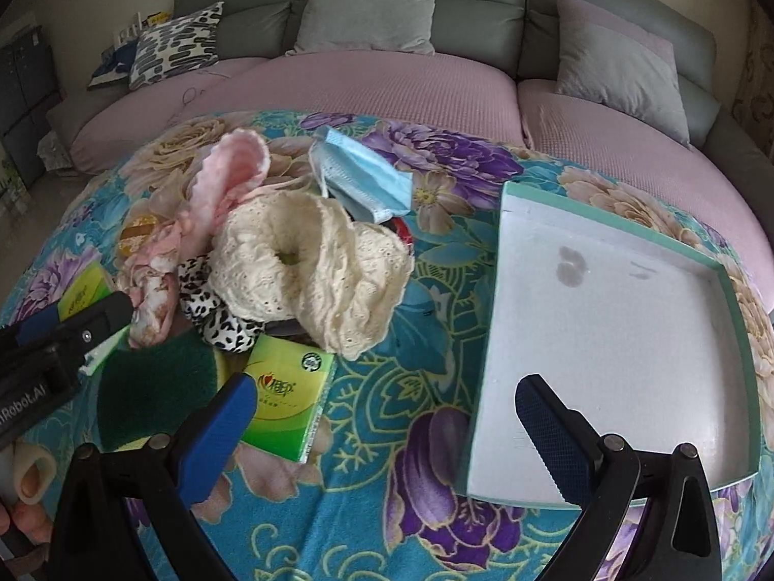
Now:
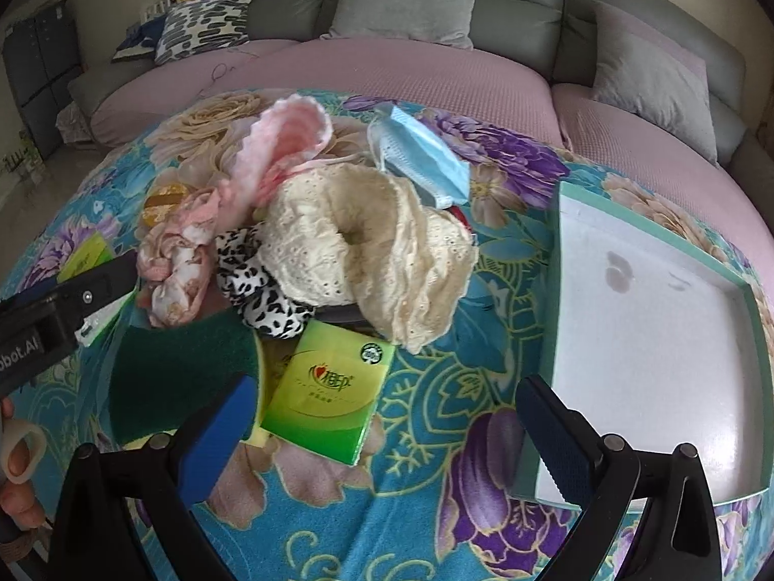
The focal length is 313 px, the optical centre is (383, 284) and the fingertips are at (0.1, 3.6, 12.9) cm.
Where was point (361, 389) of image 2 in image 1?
[302, 393]
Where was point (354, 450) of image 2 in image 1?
[299, 449]
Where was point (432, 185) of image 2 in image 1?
[371, 200]
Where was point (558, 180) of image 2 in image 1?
[507, 180]
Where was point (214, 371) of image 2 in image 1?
[182, 384]
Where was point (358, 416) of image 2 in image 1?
[300, 418]
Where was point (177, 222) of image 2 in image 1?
[145, 254]
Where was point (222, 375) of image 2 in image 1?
[189, 387]
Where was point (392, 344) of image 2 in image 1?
[327, 352]
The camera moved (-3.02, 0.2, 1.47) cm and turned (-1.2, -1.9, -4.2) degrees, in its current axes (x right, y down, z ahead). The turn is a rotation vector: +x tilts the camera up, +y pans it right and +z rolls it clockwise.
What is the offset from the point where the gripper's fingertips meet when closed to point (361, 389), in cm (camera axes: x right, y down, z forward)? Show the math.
In image 1: (302, 393)
Lens distortion: too large to triangulate
Estimated depth ≈ 13.8 cm
Right of the camera ≈ -1.0 cm
Down from the camera ≈ 4.8 cm
From the fingertips = (right, down, depth) − fingertips = (-1.0, 4.8, 13.8) − (0.1, 3.6, 12.9) = (-1.1, 1.2, 0.9) cm
Between the fingers? maybe
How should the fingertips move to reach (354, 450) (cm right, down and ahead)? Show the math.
In image 1: (299, 449)
Lens distortion: too large to triangulate
Estimated depth ≈ 12.3 cm
Right of the camera ≈ -1.3 cm
Down from the camera ≈ 7.3 cm
From the fingertips = (right, down, depth) − fingertips = (-1.3, 7.3, 12.3) − (0.1, 3.6, 12.9) = (-1.4, 3.7, -0.6) cm
Between the fingers? no
